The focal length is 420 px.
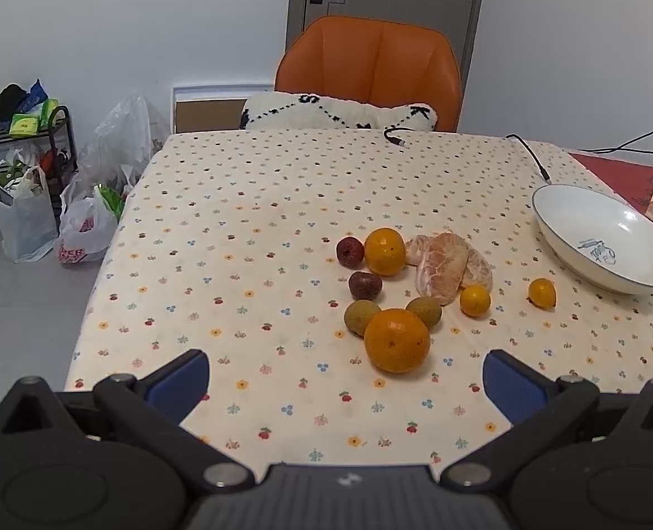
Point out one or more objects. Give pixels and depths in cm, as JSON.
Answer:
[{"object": "big orange", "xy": [396, 340], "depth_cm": 25.7}]

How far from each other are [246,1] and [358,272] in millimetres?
1622

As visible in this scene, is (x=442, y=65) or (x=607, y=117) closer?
(x=442, y=65)

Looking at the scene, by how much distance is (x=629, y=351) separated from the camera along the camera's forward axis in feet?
0.97

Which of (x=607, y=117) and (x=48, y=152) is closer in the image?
(x=607, y=117)

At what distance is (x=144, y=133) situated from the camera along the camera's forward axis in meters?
1.47

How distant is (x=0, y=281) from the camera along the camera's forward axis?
1.35 meters

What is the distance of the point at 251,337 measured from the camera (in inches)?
11.53

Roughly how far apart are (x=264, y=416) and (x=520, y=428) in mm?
196

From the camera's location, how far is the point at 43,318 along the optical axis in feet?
4.11

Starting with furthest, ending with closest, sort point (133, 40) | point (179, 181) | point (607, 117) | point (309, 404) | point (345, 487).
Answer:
point (133, 40) → point (607, 117) → point (179, 181) → point (309, 404) → point (345, 487)

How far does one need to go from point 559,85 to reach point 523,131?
0.28 m

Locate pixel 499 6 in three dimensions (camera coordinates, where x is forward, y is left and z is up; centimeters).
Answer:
(145.6, -74.7, 113.6)

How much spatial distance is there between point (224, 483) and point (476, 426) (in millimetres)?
226

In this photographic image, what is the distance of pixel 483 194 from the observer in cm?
49.8

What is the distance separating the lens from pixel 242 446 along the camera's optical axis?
22.3 cm

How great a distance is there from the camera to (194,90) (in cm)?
164.7

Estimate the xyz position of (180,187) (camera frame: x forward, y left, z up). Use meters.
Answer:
(0.458, 0.171, 0.088)
